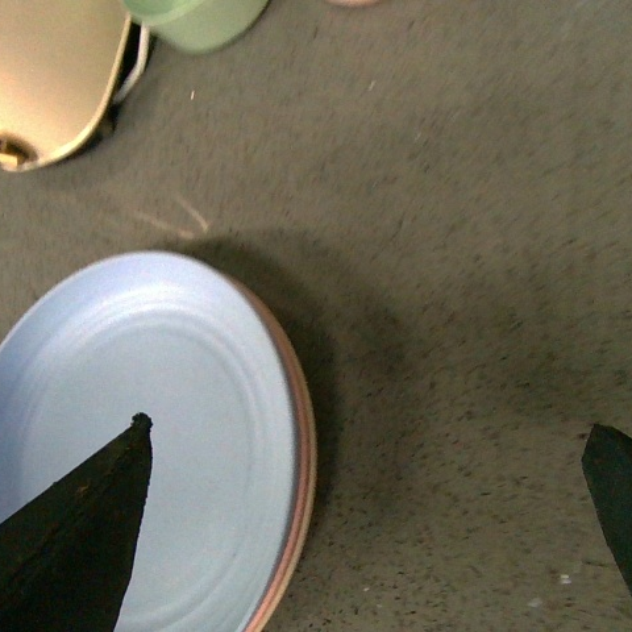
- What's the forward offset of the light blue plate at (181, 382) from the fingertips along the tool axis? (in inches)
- Around 6.0 in
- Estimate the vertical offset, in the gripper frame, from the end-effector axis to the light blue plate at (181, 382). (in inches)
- Down 3.9 in
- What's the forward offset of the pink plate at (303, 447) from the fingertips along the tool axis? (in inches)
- Around 3.7 in
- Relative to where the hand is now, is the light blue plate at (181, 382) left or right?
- Left
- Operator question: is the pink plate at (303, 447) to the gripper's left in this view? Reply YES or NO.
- YES
